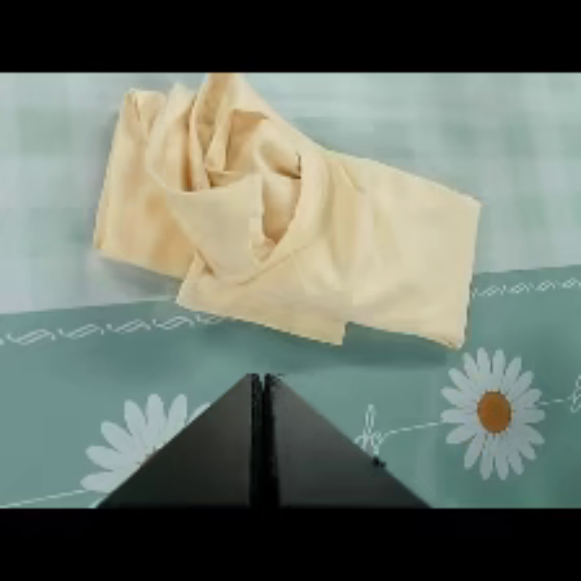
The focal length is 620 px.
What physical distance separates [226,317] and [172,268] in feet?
0.190

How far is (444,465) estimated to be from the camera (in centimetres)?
54.3

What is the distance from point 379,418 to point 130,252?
9.72 inches

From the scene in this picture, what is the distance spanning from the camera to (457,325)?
0.538 metres

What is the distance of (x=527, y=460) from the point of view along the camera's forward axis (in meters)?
0.574

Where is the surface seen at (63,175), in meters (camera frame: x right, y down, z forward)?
(-0.155, -0.094, 0.467)

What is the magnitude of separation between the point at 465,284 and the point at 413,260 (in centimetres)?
5.8

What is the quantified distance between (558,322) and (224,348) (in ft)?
1.130

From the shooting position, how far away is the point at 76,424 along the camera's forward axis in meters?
0.439

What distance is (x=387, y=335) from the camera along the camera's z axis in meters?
0.544

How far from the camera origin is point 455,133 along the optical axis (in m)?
0.608

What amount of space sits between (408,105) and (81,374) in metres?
0.387

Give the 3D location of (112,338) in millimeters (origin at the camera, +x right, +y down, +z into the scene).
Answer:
(-116, 28, 459)

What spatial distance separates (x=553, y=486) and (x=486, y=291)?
191 millimetres

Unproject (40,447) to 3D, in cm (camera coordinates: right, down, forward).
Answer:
(-15.8, 10.1, 42.7)

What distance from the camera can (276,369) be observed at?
0.502 m

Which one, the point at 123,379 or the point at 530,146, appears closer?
the point at 123,379

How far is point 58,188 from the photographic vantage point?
464 millimetres

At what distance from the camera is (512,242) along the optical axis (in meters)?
0.610
